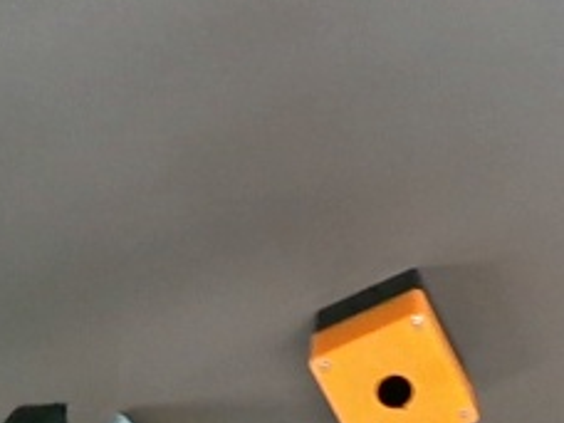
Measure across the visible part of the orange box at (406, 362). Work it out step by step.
Actual size: about 7.6 cm
Endpoints: (330, 401), (449, 341)
Apparent size = sqrt((449 - 330)^2 + (401 - 341)^2) = 133 px
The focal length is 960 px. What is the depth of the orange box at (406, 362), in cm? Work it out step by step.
Depth = focal length * actual size / apparent size = 960 * 7.6 / 133 = 54.9 cm
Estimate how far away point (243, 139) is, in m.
0.572
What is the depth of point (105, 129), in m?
0.567
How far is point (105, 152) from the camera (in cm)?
57.0
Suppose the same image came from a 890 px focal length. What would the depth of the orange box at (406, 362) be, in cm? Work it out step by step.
Depth = focal length * actual size / apparent size = 890 * 7.6 / 133 = 50.9 cm
